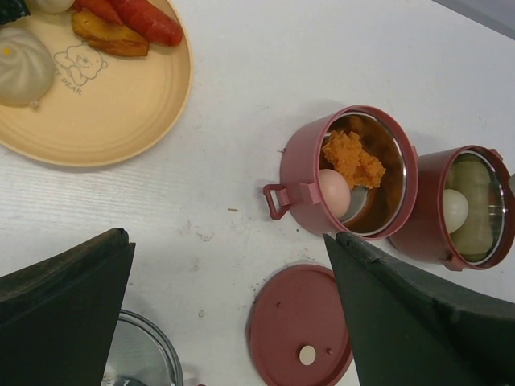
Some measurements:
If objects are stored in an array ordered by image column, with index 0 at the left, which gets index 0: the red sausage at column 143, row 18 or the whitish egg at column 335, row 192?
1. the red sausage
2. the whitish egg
1.
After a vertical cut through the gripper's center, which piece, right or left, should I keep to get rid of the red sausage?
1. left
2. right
2.
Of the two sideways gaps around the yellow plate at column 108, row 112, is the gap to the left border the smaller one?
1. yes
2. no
1.
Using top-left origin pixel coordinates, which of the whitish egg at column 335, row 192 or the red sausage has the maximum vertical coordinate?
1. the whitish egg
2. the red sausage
1.
